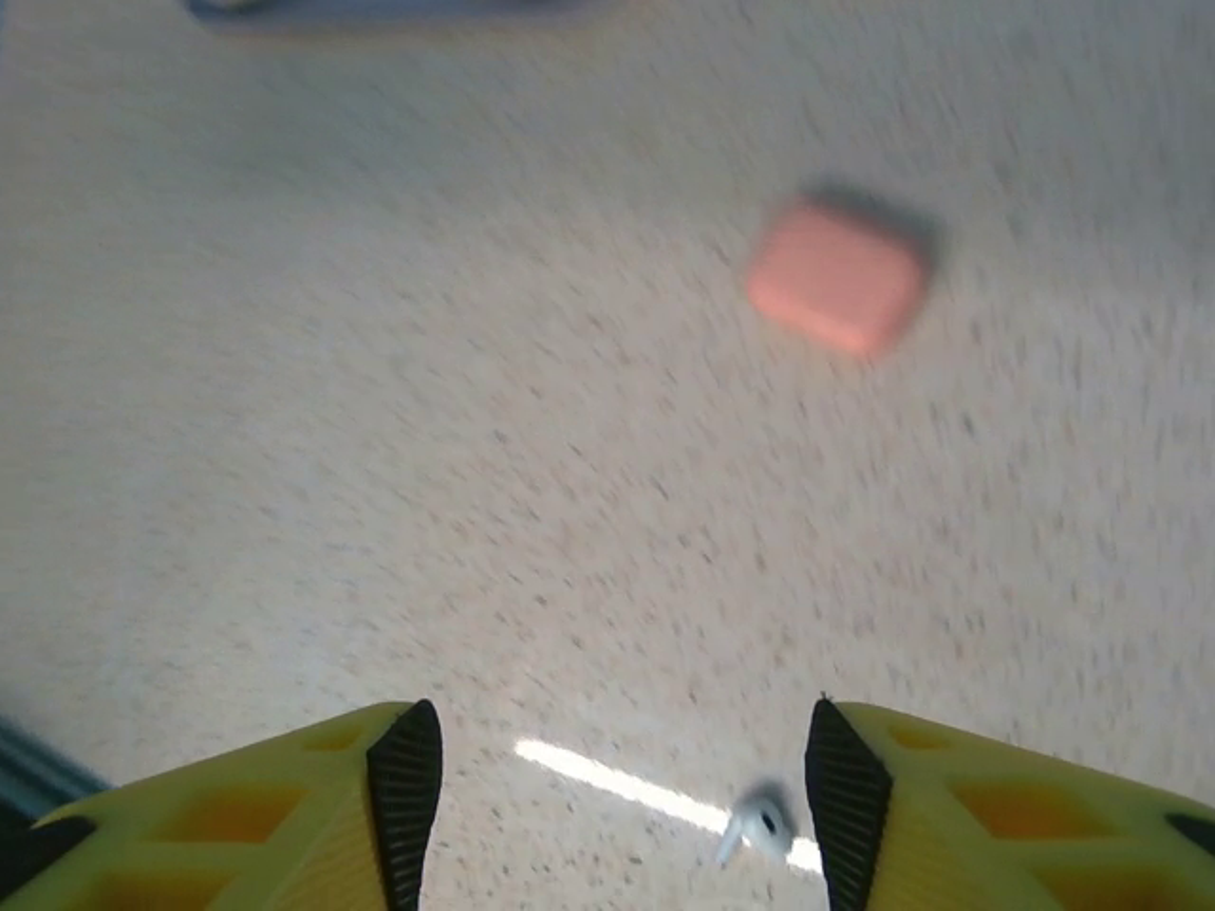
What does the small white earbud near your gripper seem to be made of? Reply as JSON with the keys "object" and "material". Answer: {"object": "white earbud", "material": "plastic"}
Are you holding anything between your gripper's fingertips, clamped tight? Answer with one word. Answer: No
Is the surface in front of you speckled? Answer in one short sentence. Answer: Yes, the surface is covered in small dark speckles.
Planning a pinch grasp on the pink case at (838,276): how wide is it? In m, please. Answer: around 0.057 m
